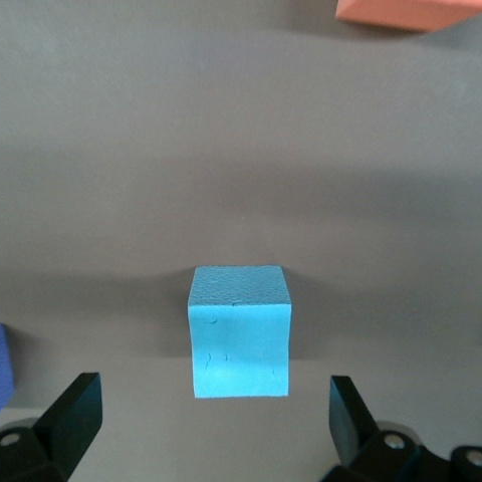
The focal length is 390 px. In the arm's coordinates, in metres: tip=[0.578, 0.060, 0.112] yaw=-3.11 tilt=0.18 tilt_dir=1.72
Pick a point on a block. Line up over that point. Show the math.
Block: at (239, 330)
Spot straight below the gripper: (221, 320)
Gap right in the image ≈ 0.010 m
Gap up in the image ≈ -0.007 m
Image right, in the arm's axes = (cos(yaw), sin(yaw)) = (cos(-3.11), sin(-3.11)) = (-1.000, -0.032)
Image up, in the arm's axes = (-sin(yaw), cos(yaw)) = (0.032, -1.000)
Move = gap right × image right + gap up × image up = 0.010 × (-1.000, -0.032) + (-0.007) × (0.032, -1.000) = (-0.010, 0.007) m
Target = tip + move = (0.578, 0.060) + (-0.010, 0.007) = (0.568, 0.067) m
Length of the move = √((-0.010)² + 0.007²) = 0.012 m
Lined up to begin with (within 0.02 m)? 0.012 < 0.02, so yes
